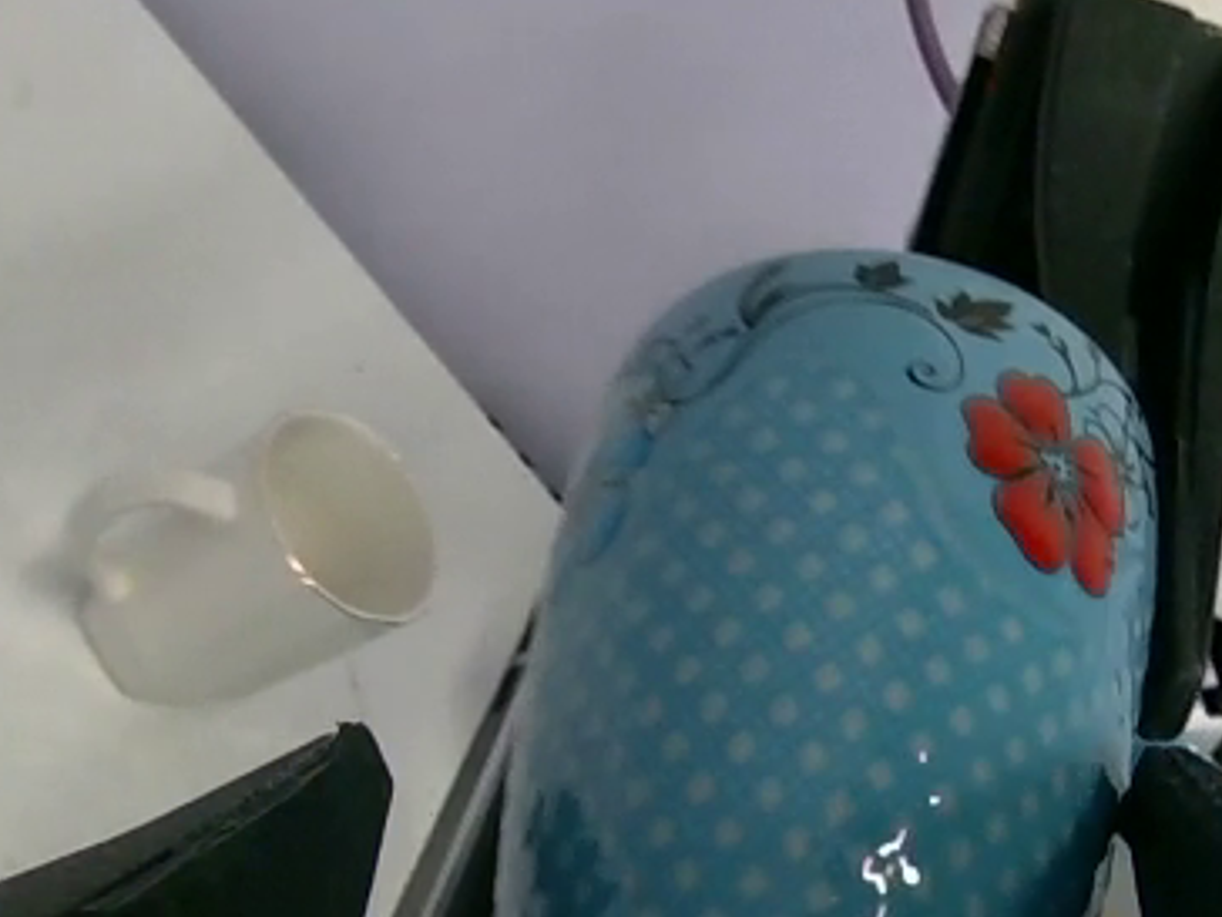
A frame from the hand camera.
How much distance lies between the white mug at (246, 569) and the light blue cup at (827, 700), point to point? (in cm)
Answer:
35.5
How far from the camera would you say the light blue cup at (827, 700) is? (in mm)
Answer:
130
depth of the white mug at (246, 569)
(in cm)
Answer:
43.2
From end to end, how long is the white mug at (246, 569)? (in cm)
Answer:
12.7
